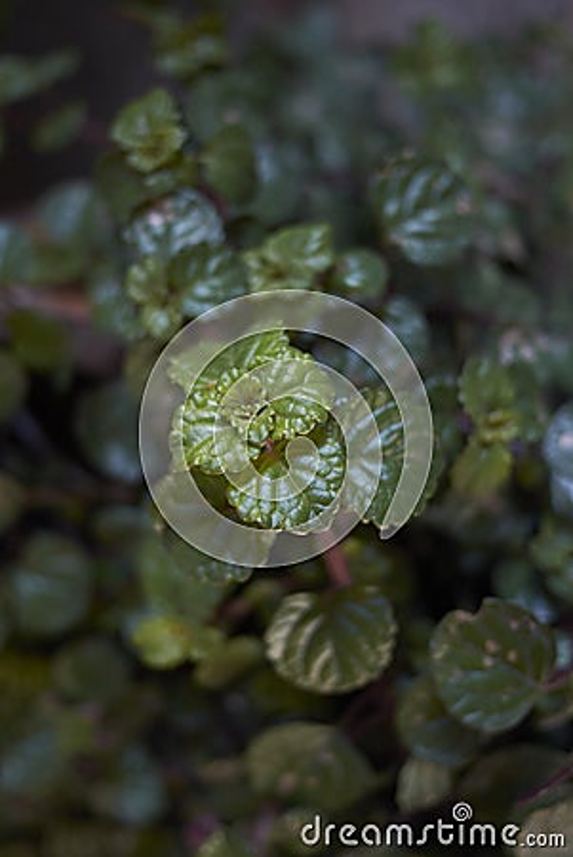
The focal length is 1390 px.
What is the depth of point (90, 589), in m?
0.327
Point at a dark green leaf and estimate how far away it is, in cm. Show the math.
Pixel: (492, 663)
Opposite edges: (473, 726), (511, 604)
Size in pixels = sqrt((511 - 473)^2 + (726 - 604)^2) = 128 px
True size: about 2.3 cm
Distance = focal length * true size / size in pixels = 1390 * 2.3 / 128 = 25.0 cm
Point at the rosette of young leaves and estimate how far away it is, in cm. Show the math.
Pixel: (246, 402)
Opposite edges: (172, 442), (316, 364)
Size in pixels = sqrt((316 - 172)^2 + (442 - 364)^2) = 164 px
True size: about 2.5 cm
Distance = focal length * true size / size in pixels = 1390 * 2.5 / 164 = 21.2 cm
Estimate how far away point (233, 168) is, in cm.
27.3
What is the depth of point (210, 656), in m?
0.270
